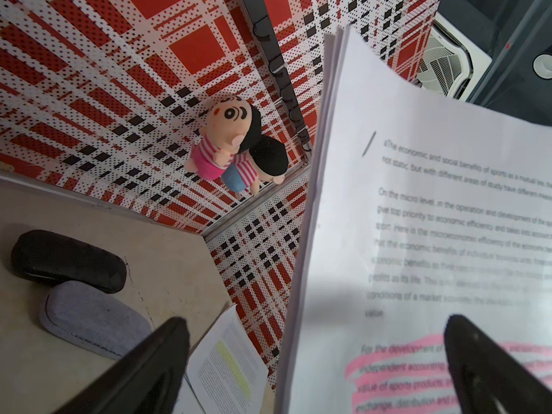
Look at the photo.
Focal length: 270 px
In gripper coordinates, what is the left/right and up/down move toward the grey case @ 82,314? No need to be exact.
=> In the gripper's own frame, pointing the fingers straight at the grey case @ 82,314 calls for a shift of 12 inches left and 8 inches down.
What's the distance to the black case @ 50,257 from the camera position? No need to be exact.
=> From the lens, the black case @ 50,257 is about 14 inches away.
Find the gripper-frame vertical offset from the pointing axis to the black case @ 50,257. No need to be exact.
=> For the arm to point straight at the black case @ 50,257, its up/down shift in gripper coordinates is 6 inches down.
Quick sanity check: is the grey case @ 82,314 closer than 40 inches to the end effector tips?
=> Yes
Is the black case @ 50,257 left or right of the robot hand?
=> Relative to my fingers, the black case @ 50,257 is on my left.
